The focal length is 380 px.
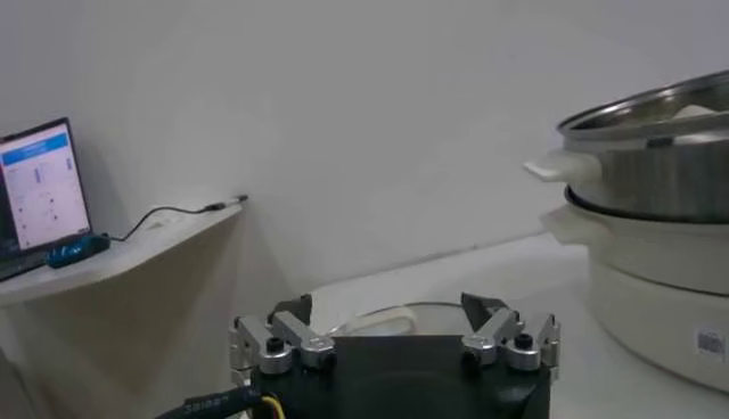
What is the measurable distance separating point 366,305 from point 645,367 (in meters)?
0.377

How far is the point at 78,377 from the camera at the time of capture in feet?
2.895

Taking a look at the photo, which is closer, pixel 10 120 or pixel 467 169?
pixel 467 169

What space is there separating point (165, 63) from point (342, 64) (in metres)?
0.334

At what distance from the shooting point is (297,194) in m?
0.725

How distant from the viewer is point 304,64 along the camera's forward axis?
0.664 meters

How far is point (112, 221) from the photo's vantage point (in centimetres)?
78.4

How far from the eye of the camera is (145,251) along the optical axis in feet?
1.586

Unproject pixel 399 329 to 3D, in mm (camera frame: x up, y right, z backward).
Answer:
(-129, 35, -415)

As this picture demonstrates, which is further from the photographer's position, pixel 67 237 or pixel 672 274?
pixel 67 237

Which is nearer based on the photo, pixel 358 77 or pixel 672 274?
pixel 672 274

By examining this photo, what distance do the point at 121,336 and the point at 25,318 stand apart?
0.233 metres

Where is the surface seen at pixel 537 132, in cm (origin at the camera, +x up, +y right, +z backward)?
(14.0, 29.4, -64.8)

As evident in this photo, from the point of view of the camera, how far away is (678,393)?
0.982 feet

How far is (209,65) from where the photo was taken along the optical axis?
683 mm

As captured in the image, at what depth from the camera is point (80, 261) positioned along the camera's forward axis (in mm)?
515

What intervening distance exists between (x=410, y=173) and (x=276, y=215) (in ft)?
0.906
